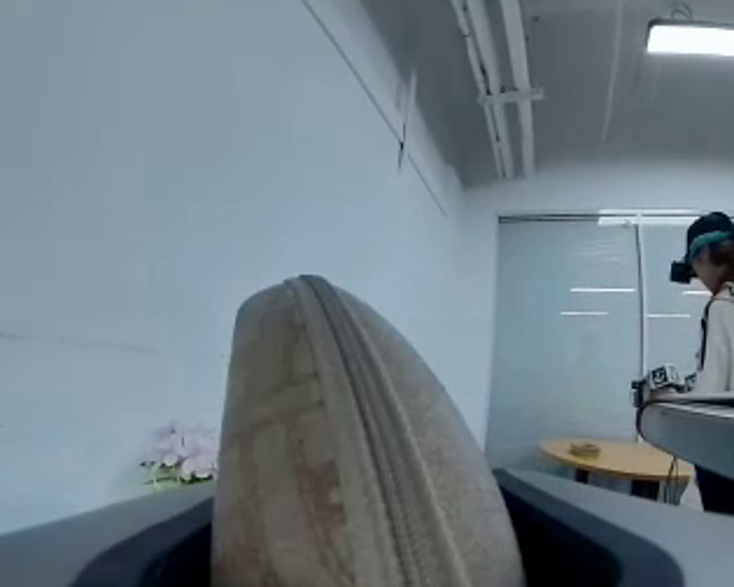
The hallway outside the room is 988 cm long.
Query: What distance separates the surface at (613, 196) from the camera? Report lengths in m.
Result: Roughly 2.22 m.
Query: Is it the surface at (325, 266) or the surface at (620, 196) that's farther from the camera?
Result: The surface at (620, 196).
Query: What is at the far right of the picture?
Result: It is a person wearing a dark cap with a small camera-like device at the front.
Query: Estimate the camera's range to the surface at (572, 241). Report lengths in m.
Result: Roughly 2.32 m.
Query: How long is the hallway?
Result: 988 cm
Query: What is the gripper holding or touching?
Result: A beige zippered pouch
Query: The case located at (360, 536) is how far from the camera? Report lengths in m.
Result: Roughly 0.06 m.
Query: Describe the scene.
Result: A worn, beige zippered item stands upright close to the camera, between dark gripper parts, in a room with pale walls. Pink flowers are at the lower left, and a person in a cap stands on the right near a wooden table. Pipes and a bright light run along the ceiling, with glass panels at the back.
